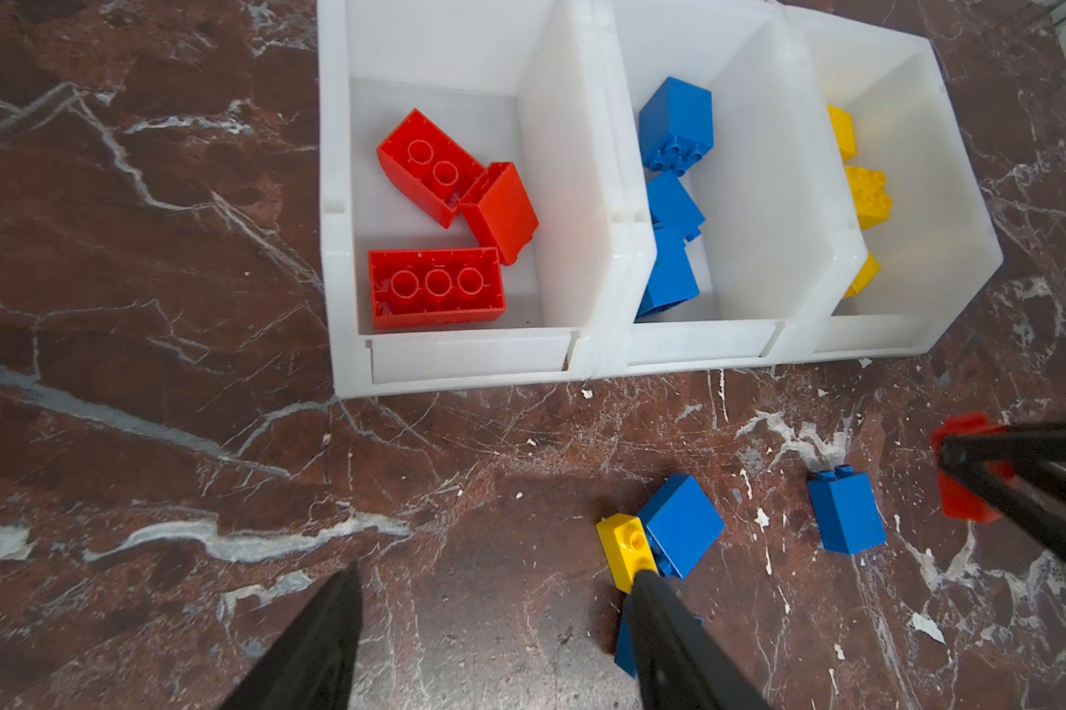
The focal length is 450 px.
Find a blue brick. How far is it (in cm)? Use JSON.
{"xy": [682, 523], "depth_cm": 23.4}
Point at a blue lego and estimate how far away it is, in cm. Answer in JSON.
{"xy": [849, 518], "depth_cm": 26.4}
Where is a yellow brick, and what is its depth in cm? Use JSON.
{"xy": [620, 532], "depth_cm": 22.1}
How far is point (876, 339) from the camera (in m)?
0.273
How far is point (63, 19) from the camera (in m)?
0.220
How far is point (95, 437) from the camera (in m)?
0.187
